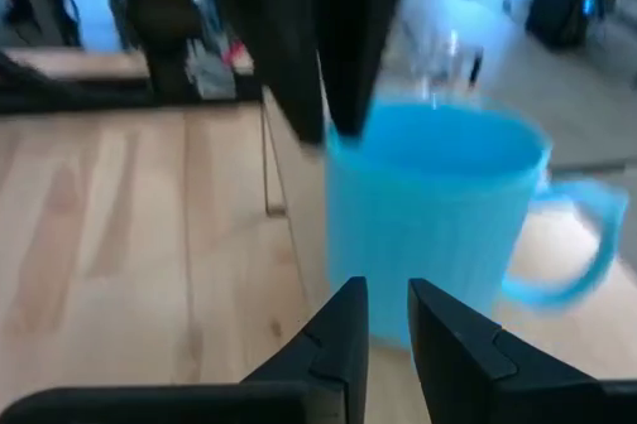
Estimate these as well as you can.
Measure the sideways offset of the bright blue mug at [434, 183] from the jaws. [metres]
right by 0.018 m
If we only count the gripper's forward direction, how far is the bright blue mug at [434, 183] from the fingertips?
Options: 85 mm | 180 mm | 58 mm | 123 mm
58 mm
